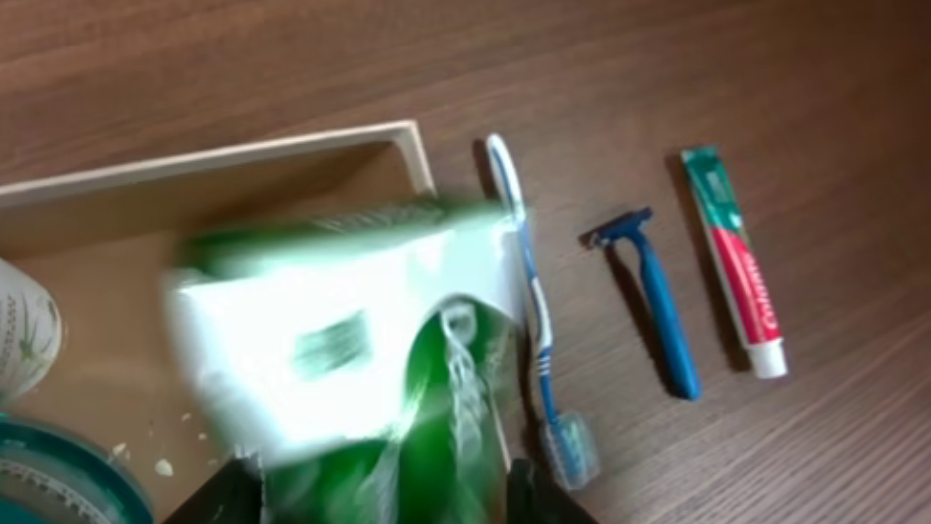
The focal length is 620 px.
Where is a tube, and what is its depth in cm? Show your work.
Location: (754, 314)
Edges: (697, 147), (774, 378)
Size in pixels = √((774 - 697)² + (378 - 147)²) = 243 px
Real size ≈ 14.4 cm
Depth = focal length · real size / size in pixels = 620 · 14.4 / 243 = 36.7 cm
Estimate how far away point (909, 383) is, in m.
0.43
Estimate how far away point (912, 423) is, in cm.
42.3
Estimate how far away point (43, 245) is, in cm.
24.7
